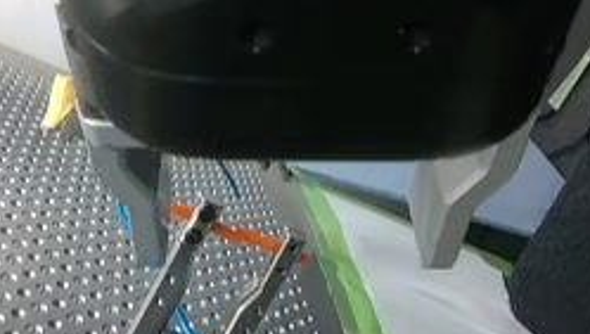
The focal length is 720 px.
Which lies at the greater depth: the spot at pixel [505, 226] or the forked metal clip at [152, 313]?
spot at pixel [505, 226]
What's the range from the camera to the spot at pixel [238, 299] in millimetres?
496
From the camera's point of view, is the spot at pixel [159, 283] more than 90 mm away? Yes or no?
Yes
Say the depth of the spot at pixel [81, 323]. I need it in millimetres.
385
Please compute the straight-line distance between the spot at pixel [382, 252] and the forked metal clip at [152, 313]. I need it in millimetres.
587
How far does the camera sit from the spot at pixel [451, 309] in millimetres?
718
